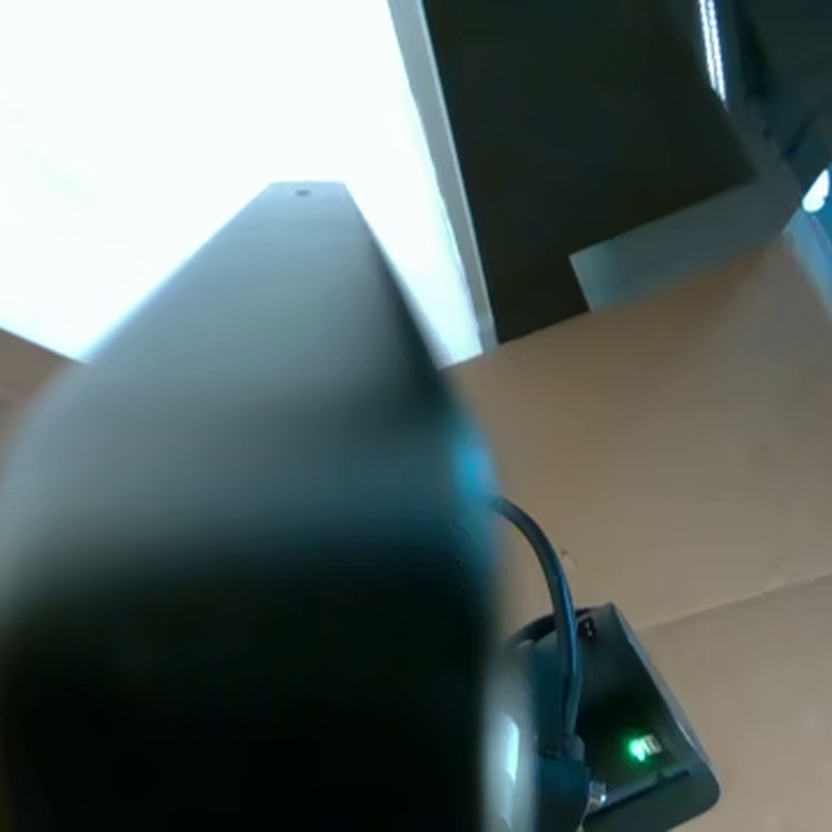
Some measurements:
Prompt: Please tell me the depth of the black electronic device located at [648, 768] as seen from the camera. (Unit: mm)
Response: Approx. 226mm.

